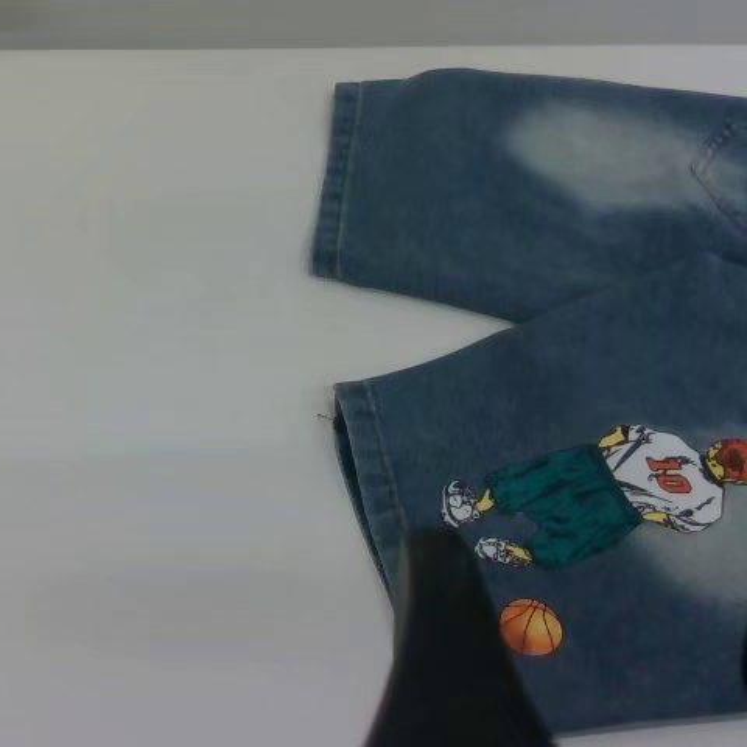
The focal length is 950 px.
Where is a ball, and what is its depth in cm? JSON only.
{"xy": [529, 627], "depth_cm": 44.2}
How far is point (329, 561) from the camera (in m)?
0.468
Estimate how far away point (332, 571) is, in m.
0.465
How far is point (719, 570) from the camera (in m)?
0.456
